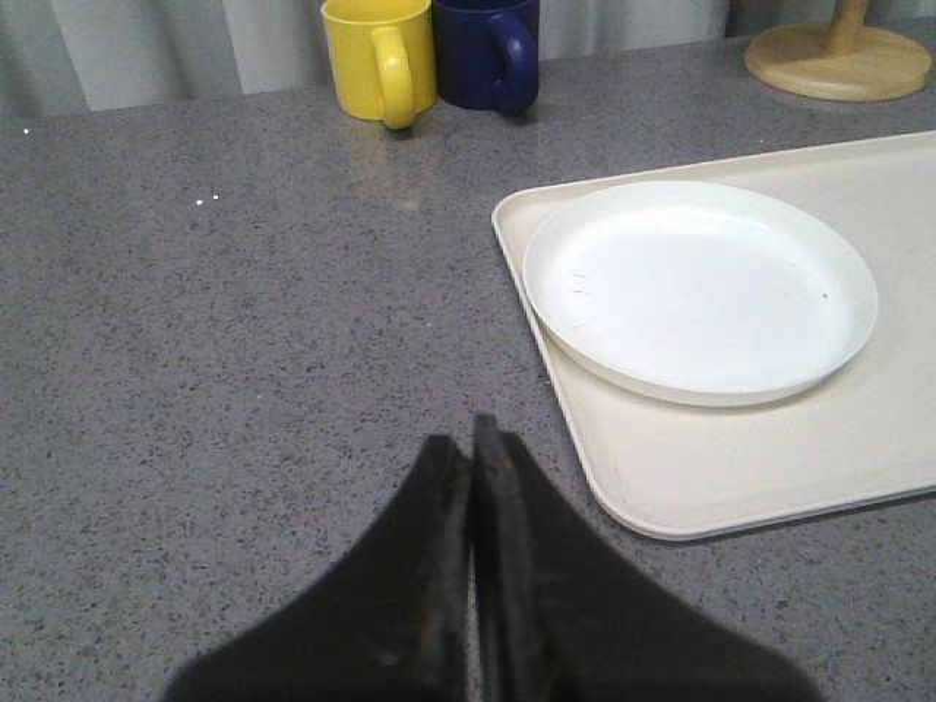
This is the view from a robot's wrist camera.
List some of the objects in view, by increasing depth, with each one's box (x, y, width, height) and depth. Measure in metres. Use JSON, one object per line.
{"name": "beige tray", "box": [491, 132, 445, 408], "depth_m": 0.328}
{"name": "white plate", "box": [522, 181, 356, 226], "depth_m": 0.403}
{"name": "yellow mug", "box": [320, 0, 117, 129], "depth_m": 0.534}
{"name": "dark blue mug", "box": [433, 0, 107, 114], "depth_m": 0.564}
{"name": "wooden stand", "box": [744, 0, 189, 101], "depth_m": 0.607}

